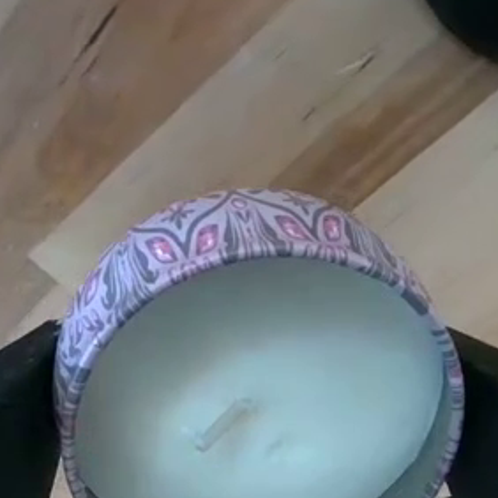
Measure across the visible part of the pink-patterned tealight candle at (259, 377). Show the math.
True size ≈ 5.9 cm
Endpoints: (53, 377), (461, 377)
Apparent size = 461 - 53 = 408 px
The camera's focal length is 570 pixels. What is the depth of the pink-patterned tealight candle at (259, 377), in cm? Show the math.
Distance from the camera = focal length · true size / apparent size = 570 · 5.9 / 408 = 8.2 cm
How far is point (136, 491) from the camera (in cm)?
9.0
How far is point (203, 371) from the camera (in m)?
0.084
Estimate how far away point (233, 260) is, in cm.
7.1
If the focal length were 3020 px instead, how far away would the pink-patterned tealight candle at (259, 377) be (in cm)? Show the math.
Distance from the camera = focal length · true size / apparent size = 3020 · 5.9 / 408 = 43.7 cm
